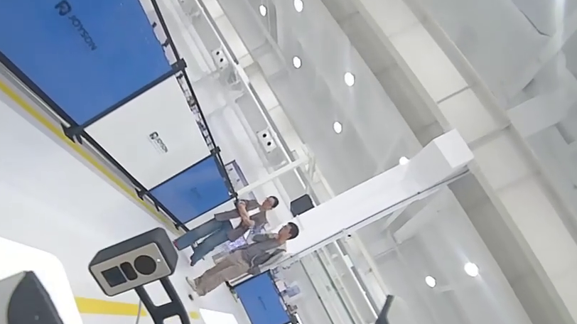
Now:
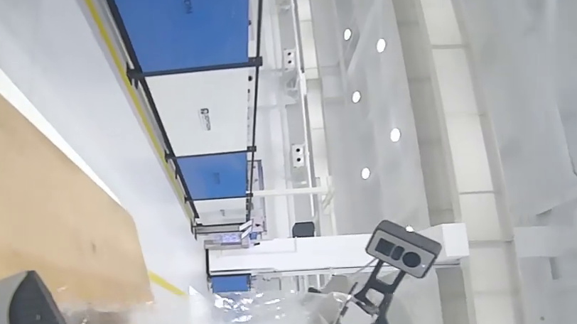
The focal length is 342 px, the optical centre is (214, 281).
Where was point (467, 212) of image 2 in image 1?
[452, 117]
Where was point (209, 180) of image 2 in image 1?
[191, 198]
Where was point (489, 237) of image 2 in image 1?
[486, 131]
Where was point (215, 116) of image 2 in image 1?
[166, 135]
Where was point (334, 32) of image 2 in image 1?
[250, 14]
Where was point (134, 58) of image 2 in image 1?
[66, 116]
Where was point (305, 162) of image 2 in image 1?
[275, 143]
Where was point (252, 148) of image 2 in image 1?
[215, 150]
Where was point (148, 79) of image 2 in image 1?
[88, 129]
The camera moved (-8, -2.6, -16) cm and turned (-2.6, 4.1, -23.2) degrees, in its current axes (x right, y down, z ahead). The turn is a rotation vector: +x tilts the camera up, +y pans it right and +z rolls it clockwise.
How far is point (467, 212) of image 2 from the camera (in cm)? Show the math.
Match in image 1: (452, 117)
Lens distortion: too large to triangulate
Depth by eye ≈ 425.5 cm
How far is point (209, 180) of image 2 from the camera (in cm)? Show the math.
Match in image 1: (191, 198)
Lens distortion: small
Corrected for the turn = (191, 198) rotated by (2.6, -4.1, 23.2) degrees = (205, 174)
Parallax in y = 174 - 180 = -6 px, too small to triangulate
Depth by eye ≈ 464.8 cm
